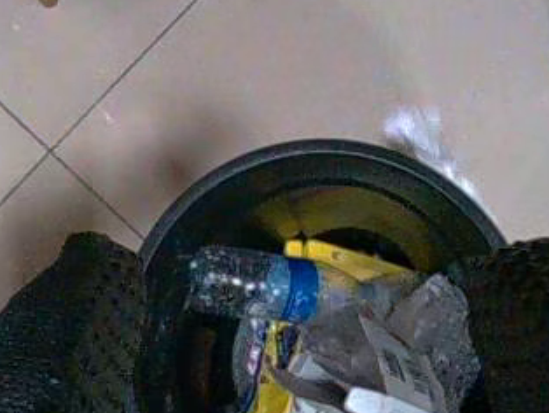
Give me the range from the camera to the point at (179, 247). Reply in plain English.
Measured from the camera, the point at (179, 247) is 49 cm away.
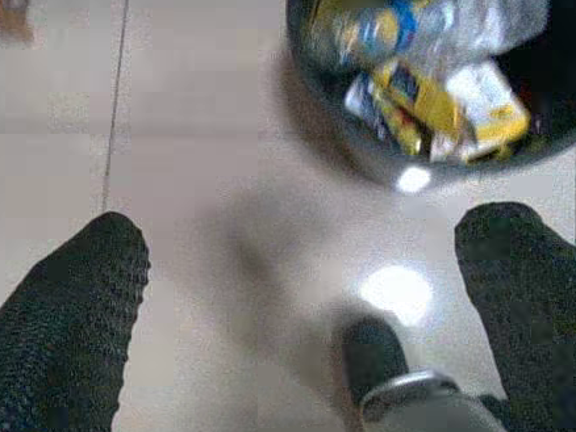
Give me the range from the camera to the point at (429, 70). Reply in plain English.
Measured from the camera, the point at (429, 70) is 51 cm away.
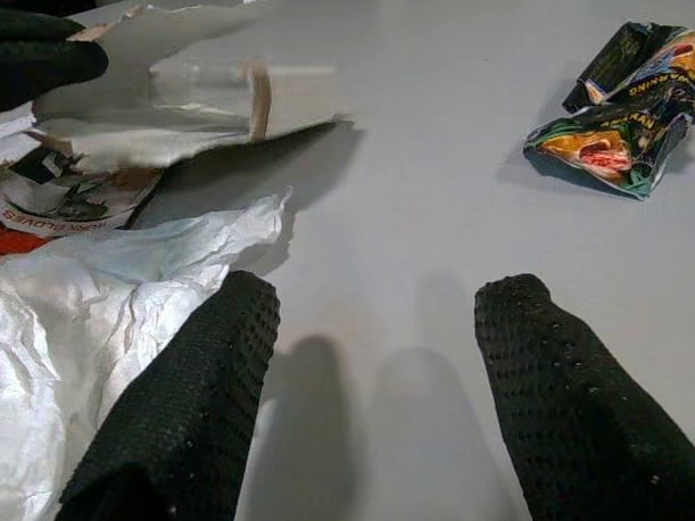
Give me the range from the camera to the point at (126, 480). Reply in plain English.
Measured from the camera, the point at (126, 480) is 5 cm away.
